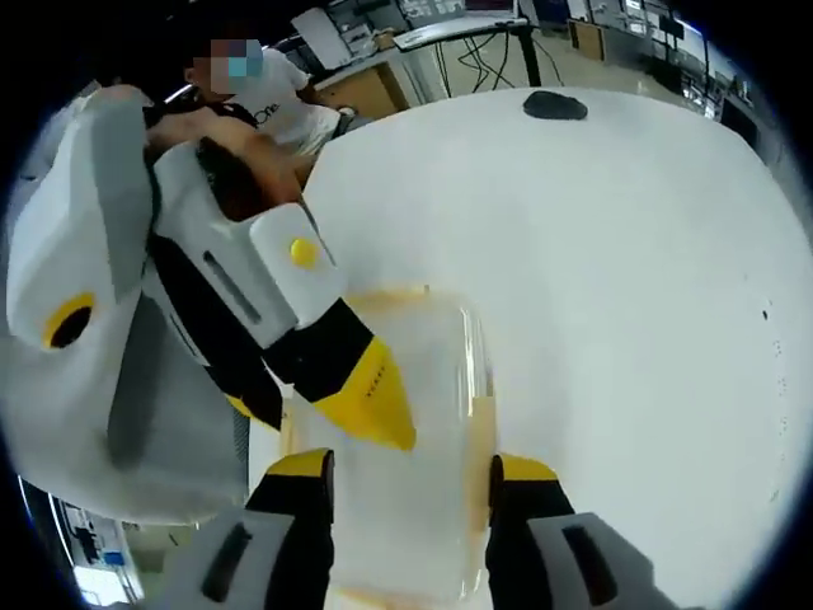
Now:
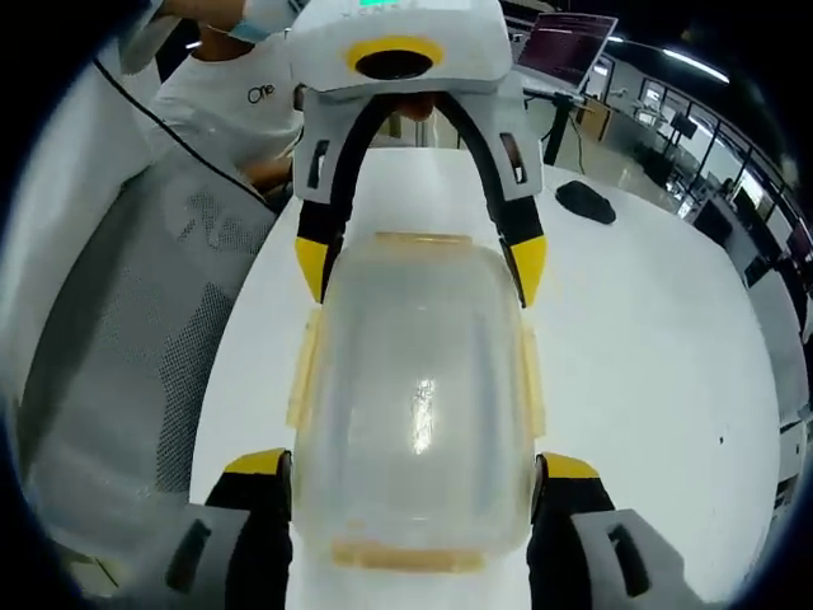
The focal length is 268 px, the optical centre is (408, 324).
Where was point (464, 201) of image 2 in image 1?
[436, 140]
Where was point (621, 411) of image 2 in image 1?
[612, 272]
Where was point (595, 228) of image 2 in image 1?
[564, 126]
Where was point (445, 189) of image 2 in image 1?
[420, 137]
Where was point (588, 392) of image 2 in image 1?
[566, 256]
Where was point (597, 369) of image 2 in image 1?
[574, 236]
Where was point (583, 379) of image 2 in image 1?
[558, 246]
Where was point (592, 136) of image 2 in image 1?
[594, 57]
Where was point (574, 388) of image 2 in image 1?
[549, 254]
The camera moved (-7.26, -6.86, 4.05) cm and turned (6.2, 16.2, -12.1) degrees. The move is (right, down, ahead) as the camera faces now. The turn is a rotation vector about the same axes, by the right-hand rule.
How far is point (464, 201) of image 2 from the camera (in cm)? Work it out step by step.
Same point in image 1: (436, 140)
Lens distortion: too large to triangulate
Depth by eye ~ 30.6 cm
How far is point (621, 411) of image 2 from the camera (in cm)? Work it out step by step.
Same point in image 1: (612, 272)
Lens distortion: too large to triangulate
Depth by eye ~ 17.2 cm
